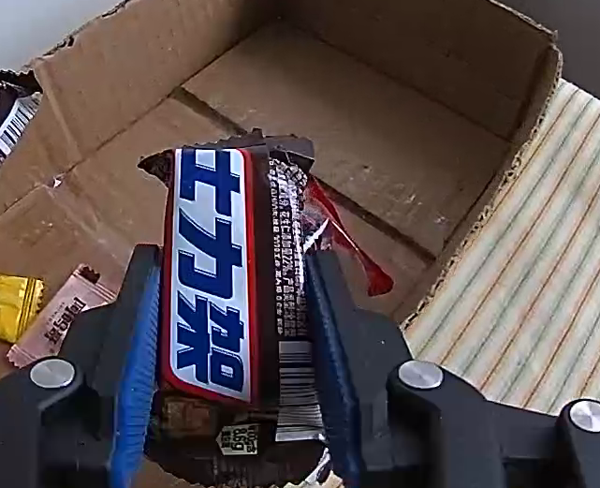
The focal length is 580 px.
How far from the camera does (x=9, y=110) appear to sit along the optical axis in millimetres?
147

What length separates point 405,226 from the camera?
0.240m

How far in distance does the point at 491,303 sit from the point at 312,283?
14.2 cm

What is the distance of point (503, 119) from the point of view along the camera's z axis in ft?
0.855

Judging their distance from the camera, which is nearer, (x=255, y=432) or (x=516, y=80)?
(x=255, y=432)

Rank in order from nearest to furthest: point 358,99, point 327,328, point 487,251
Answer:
point 327,328 < point 487,251 < point 358,99

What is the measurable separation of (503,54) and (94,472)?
23.7 cm

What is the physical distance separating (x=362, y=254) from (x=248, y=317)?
0.123 meters

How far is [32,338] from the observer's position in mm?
202

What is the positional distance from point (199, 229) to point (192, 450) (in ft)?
0.141

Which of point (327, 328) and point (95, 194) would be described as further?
point (95, 194)

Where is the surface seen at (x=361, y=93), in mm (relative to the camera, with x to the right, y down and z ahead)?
(32, -75, 281)

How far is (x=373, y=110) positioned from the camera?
276 mm

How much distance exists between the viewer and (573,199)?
252 mm

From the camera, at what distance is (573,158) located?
0.867ft

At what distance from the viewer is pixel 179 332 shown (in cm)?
10.2

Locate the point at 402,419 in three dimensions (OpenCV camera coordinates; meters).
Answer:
(0.015, 0.026, 0.081)

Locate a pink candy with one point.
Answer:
(66, 315)
